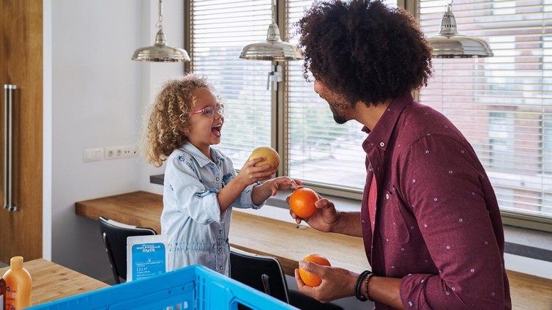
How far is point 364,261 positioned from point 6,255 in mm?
2820

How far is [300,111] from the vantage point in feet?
11.6

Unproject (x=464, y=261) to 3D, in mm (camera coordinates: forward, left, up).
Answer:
(1066, -364, -205)

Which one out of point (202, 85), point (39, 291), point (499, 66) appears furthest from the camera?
point (499, 66)

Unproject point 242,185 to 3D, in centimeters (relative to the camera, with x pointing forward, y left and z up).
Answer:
(187, 11, -10)

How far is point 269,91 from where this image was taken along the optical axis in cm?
367

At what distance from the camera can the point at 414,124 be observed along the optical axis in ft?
3.92

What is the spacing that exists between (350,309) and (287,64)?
5.11ft

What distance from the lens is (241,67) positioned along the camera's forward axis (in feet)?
12.5

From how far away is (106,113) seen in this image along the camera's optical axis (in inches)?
150

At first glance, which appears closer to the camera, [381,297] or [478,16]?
[381,297]

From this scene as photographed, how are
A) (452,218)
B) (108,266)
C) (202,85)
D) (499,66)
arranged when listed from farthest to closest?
(108,266) → (499,66) → (202,85) → (452,218)

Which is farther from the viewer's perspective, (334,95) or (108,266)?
(108,266)

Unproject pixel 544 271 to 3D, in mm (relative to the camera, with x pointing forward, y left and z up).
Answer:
(2322, -1127, -489)

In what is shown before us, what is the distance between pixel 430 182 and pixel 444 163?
0.04m

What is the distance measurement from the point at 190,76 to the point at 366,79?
117 cm

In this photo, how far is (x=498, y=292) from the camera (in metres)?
1.08

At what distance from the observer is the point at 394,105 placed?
1.28 meters

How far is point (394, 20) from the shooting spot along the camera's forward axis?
126 centimetres

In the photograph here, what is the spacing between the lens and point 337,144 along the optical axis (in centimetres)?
337

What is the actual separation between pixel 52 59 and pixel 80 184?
84cm

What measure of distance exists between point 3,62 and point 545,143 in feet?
11.3

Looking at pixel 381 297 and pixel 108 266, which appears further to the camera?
pixel 108 266
